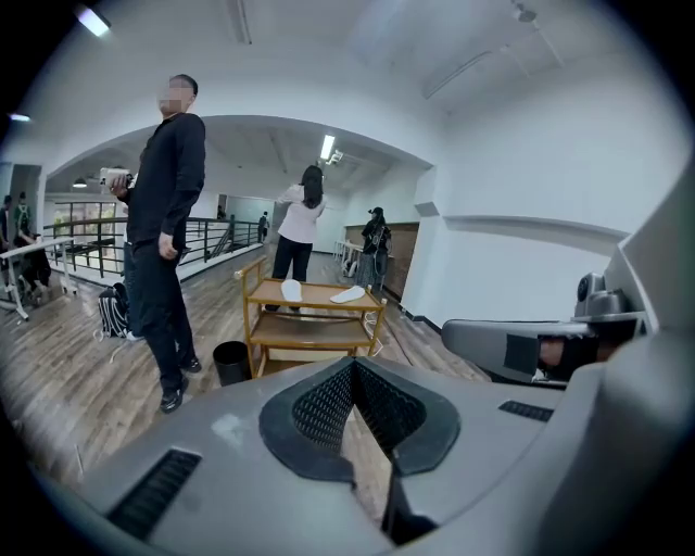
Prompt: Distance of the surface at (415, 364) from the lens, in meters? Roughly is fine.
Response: about 1.35m

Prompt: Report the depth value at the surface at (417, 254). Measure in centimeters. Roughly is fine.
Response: about 227cm

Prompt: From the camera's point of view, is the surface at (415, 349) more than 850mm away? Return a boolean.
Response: true

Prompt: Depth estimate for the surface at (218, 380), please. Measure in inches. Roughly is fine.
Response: about 32in

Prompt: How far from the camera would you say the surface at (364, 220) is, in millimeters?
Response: about 4697mm

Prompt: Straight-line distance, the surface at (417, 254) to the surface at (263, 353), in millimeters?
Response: about 2200mm

